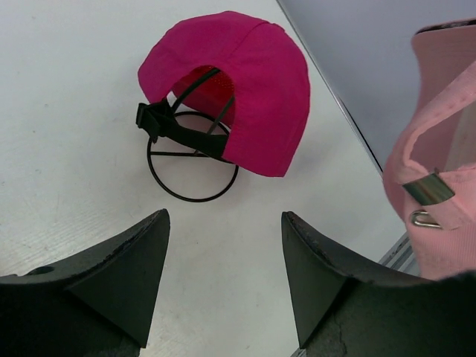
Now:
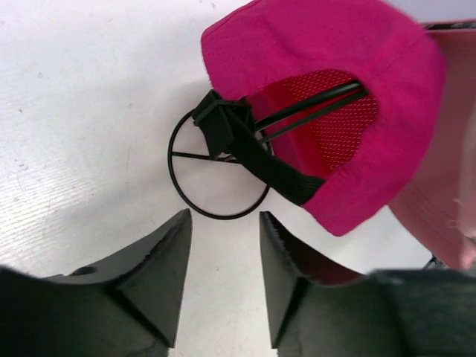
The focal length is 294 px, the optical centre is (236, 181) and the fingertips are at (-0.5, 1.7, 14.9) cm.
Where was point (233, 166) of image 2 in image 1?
[205, 159]
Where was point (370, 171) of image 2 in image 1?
[256, 120]
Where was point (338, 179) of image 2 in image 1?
[236, 132]
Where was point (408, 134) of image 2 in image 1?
[268, 89]
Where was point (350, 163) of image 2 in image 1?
[236, 119]
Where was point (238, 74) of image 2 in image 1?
[157, 85]
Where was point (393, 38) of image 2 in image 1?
[233, 34]
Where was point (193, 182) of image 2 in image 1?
[171, 174]
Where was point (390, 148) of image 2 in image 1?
[260, 101]
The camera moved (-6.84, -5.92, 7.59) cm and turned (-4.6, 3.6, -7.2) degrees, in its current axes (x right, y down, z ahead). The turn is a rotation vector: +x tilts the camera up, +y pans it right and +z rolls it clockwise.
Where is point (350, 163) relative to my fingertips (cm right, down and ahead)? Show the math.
Match in image 1: (236, 119)
Lens distortion: small
Corrected for the turn = (236, 119) rotated by (4.6, -3.6, 7.2) degrees = (227, 93)
Parallax in x = 227 − 350 = -123 px
Pixels from centre = 227 − 236 = -9 px
Depth = (focal length × move right − pixels from centre × move ahead) ÷ parallax = (294 × (-6.84) − (-9) × 7.59) ÷ (-123) = (-2010.96 − (-68.31)) ÷ (-123) = -1942.65 ÷ (-123) = 15.8 cm
Right of the camera = (x − centre x) × depth ÷ focal length = (350 − 236) × 15.8 ÷ 294 = 6.1 cm
Down from the camera = (y − centre y) × depth ÷ focal length = (163 − 181) × 15.8 ÷ 294 = -1.0 cm
Offset = (right, down, depth) − fingertips = (6.1, -1.0, 15.8) − (-0.5, 1.7, 14.9) = (6.6, -2.7, 0.9) cm
Between the fingers? no
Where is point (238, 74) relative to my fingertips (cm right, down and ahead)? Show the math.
Match in image 1: (157, 85)
Lens distortion: small
Corrected for the turn = (157, 85) rotated by (4.6, -3.6, 7.2) degrees = (149, 45)
Parallax in x = 149 − 238 = -89 px
Pixels from centre = 149 − 236 = -87 px
Depth = (focal length × move right − pixels from centre × move ahead) ÷ parallax = (294 × (-6.84) − (-87) × 7.59) ÷ (-89) = (-2010.96 − (-660.33)) ÷ (-89) = -1350.63 ÷ (-89) = 15.2 cm
Right of the camera = (x − centre x) × depth ÷ focal length = (238 − 236) × 15.2 ÷ 294 = 0.1 cm
Down from the camera = (y − centre y) × depth ÷ focal length = (74 − 181) × 15.2 ÷ 294 = -5.5 cm
Offset = (right, down, depth) − fingertips = (0.1, -5.5, 15.2) − (-0.5, 1.7, 14.9) = (0.6, -7.2, 0.3) cm
Between the fingers? no
